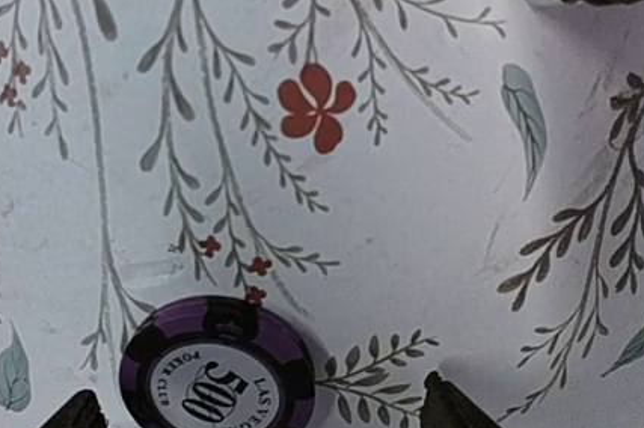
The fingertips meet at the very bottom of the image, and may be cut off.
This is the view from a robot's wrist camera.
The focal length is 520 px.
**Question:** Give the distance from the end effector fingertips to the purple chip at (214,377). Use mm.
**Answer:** 13mm

